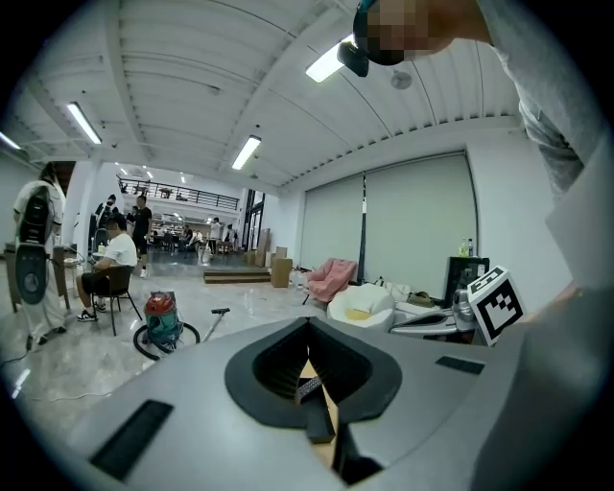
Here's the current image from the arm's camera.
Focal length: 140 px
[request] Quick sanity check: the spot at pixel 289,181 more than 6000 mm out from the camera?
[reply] nope
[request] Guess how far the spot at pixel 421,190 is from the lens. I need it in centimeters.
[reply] approx. 175.2 cm
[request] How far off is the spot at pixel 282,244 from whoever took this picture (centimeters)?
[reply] approx. 412.2 cm
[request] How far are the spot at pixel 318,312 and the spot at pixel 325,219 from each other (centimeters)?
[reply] approx. 198.0 cm
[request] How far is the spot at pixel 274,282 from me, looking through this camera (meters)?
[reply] approx. 3.387 m
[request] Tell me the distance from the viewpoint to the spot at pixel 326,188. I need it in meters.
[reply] approx. 3.269 m
